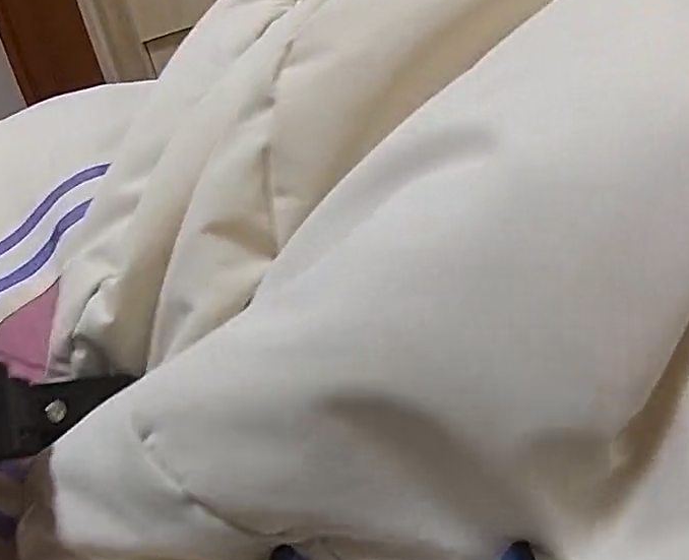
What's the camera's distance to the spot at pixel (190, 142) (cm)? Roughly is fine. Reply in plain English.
From where the picture was taken, the spot at pixel (190, 142) is about 16 centimeters away.
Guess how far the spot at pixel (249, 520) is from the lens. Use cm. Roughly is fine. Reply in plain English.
The distance from the camera to the spot at pixel (249, 520) is 11 centimeters.
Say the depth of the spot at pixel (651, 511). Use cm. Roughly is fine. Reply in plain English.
The camera is separated from the spot at pixel (651, 511) by 11 centimeters.
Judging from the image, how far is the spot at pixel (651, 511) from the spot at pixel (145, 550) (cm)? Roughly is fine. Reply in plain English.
The Euclidean distance from the spot at pixel (651, 511) to the spot at pixel (145, 550) measures 10 centimeters.
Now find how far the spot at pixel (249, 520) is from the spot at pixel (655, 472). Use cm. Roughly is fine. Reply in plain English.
Measured in 3D, the distance from the spot at pixel (655, 472) to the spot at pixel (249, 520) is 8 centimeters.
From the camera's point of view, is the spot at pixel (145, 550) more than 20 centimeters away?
No.
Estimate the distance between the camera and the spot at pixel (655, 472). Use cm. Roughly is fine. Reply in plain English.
In this image, the depth of the spot at pixel (655, 472) is roughly 11 centimeters.
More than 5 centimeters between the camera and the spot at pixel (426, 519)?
Yes.
